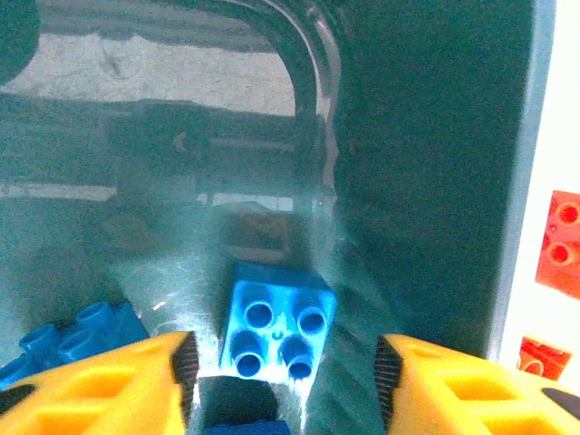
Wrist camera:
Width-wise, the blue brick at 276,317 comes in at 3.2 cm.
